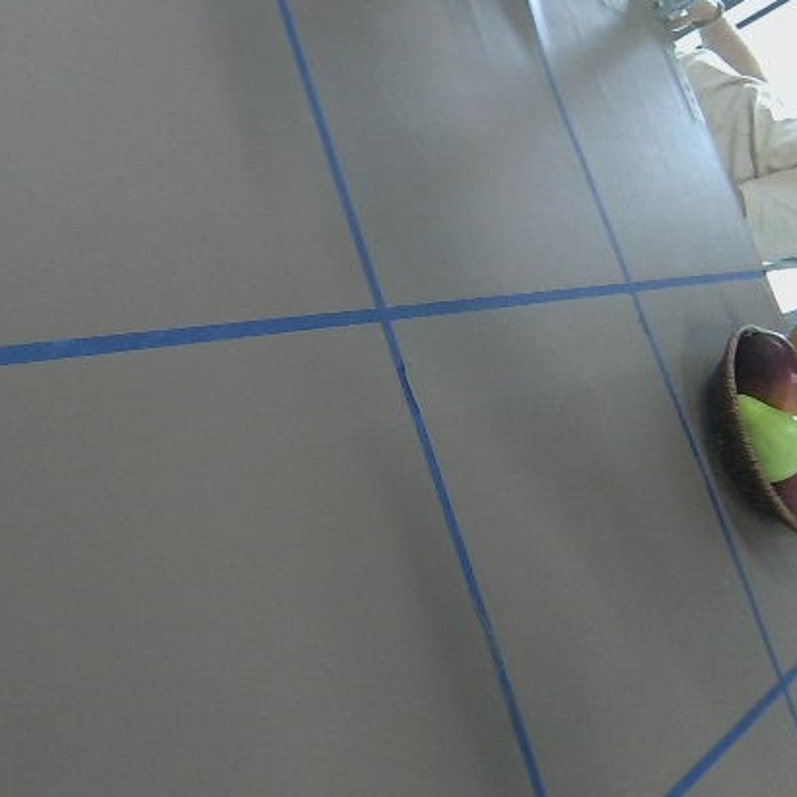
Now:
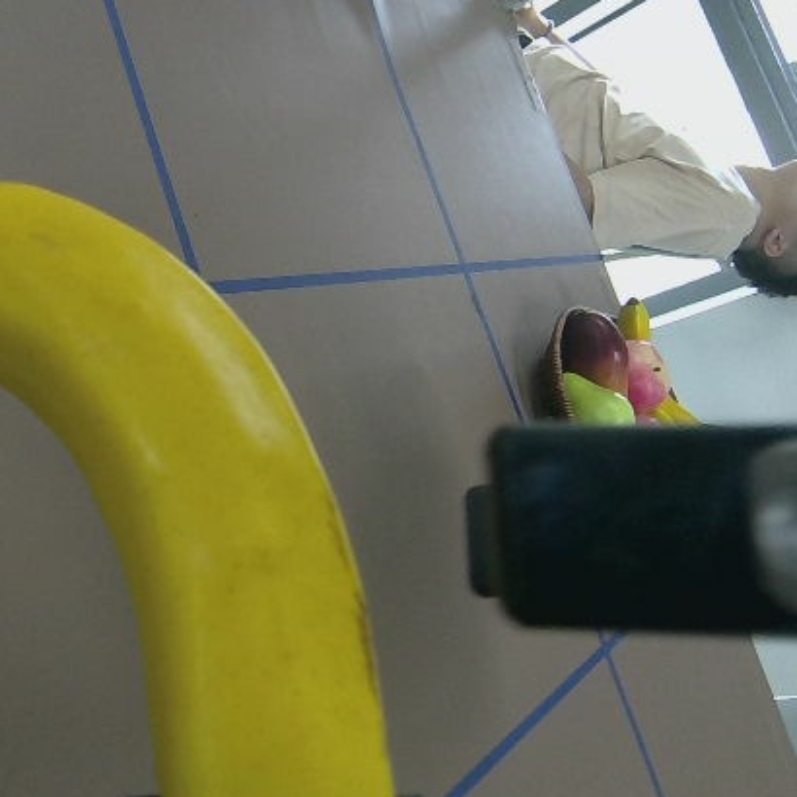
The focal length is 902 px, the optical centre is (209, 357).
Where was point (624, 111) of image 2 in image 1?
[777, 117]
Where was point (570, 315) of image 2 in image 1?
[742, 335]
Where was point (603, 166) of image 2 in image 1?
[755, 175]
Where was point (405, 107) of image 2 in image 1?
[567, 124]
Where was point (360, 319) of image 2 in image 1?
[533, 342]
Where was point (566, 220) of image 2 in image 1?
[730, 235]
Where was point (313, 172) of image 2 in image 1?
[483, 193]
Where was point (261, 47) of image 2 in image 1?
[429, 70]
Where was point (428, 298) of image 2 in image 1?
[597, 319]
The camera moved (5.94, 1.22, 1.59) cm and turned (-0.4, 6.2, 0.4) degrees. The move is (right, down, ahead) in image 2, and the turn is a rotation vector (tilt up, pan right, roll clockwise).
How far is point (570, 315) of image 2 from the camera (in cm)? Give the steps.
Same point in image 1: (742, 335)
Lens distortion: small
Without the rotation = (742, 335) rotated by (0.4, -6.2, -0.4) degrees = (618, 327)
Shift in x = 618 - 570 = 48 px
Pixels from centre = 618 - 209 = 409 px
Depth = (focal length * move right - pixels from centre * move ahead) / shift = (902 * 5.94 - 409 * 1.59) / 48 = (5357.88 - 650.31) / 48 = 4707.57 / 48 = 98.1 cm
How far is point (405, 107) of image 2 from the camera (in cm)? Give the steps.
Same point in image 1: (567, 124)
Lens distortion: small
Without the rotation = (567, 124) rotated by (0.4, -6.2, -0.4) degrees = (457, 124)
Shift in x = 457 - 405 = 52 px
Pixels from centre = 457 - 209 = 248 px
Depth = (focal length * move right - pixels from centre * move ahead) / shift = (902 * 5.94 - 248 * 1.59) / 52 = (5357.88 - 394.32) / 52 = 4963.56 / 52 = 95.5 cm
